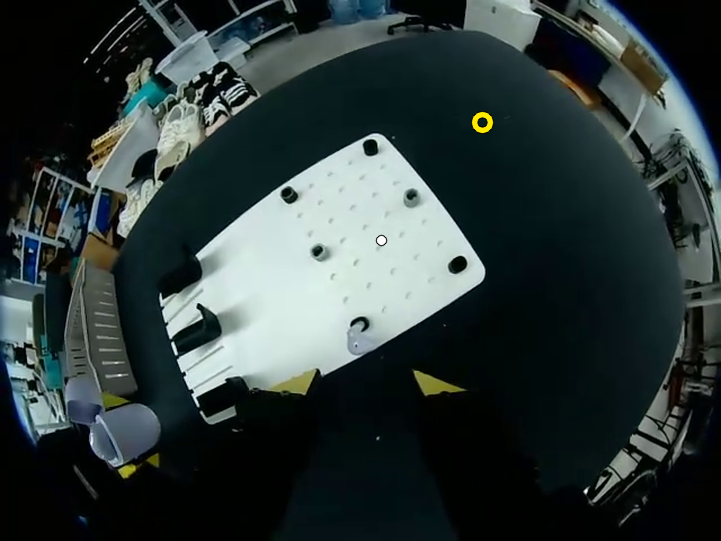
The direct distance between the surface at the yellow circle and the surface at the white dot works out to 176 millimeters.
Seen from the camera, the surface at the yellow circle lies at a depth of 185 millimeters.
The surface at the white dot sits 175 millimeters from the camera.
